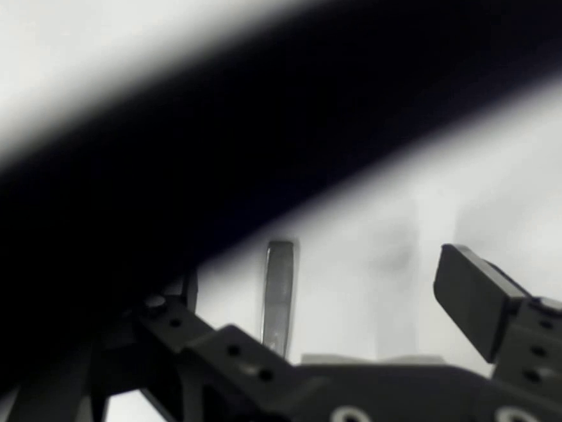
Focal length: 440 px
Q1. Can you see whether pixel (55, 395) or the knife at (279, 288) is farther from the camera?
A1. the knife at (279, 288)

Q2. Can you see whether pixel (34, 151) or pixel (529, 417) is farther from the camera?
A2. pixel (34, 151)

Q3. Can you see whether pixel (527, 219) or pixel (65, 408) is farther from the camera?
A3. pixel (527, 219)

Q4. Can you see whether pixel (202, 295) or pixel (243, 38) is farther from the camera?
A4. pixel (202, 295)

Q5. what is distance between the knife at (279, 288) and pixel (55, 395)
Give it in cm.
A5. 10.3 centimeters

